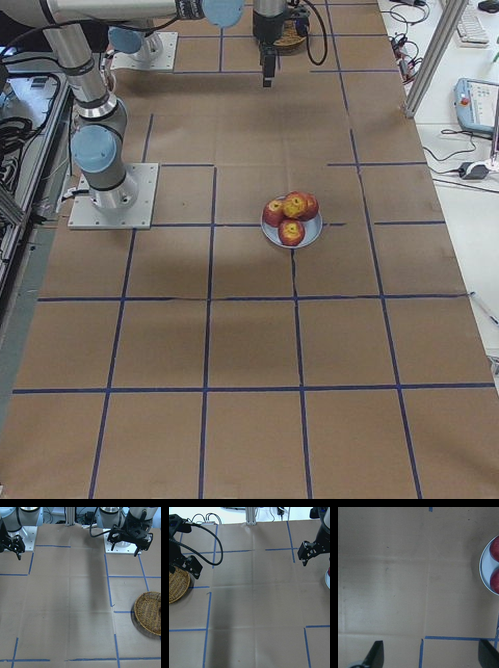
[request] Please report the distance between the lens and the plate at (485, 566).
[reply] 0.45 meters
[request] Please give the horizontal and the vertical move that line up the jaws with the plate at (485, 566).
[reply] right: 0.18 meters, then up: 0.09 meters
